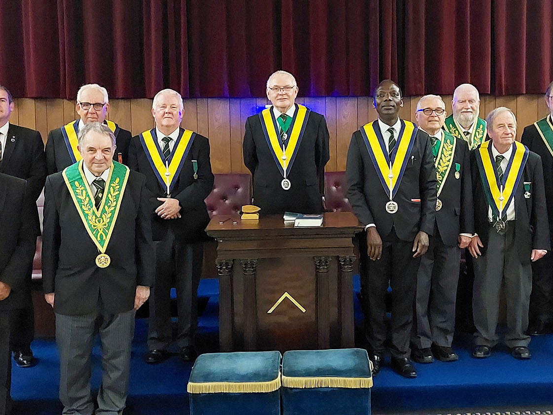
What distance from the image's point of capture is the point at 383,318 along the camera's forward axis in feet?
10.4

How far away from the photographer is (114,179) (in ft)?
8.65

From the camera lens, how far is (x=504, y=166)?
10.5ft

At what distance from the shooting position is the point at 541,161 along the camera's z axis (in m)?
3.36

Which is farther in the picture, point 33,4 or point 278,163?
point 33,4

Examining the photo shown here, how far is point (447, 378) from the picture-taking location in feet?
9.76

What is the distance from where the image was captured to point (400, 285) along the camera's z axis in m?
3.13

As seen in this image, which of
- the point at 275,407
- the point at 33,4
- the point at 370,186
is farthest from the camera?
the point at 33,4

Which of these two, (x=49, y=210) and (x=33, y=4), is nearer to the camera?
(x=49, y=210)

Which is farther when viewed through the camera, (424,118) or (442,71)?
(442,71)

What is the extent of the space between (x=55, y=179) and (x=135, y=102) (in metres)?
2.45

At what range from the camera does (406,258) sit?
311cm

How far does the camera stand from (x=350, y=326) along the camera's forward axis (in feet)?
9.64

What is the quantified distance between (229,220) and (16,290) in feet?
3.50

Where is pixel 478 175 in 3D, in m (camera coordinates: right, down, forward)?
(1.14, -0.18, 3.27)

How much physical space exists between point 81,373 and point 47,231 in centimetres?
65

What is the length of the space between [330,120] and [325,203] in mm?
812

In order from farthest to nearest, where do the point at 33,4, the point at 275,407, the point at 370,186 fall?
the point at 33,4 → the point at 370,186 → the point at 275,407

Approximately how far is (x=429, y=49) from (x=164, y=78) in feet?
7.23

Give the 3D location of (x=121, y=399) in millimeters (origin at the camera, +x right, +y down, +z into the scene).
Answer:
(-696, 863, 2691)

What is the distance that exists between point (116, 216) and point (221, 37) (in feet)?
8.54

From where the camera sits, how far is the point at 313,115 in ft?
11.5

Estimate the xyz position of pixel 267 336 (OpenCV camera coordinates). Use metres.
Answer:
(-0.05, 0.64, 2.96)
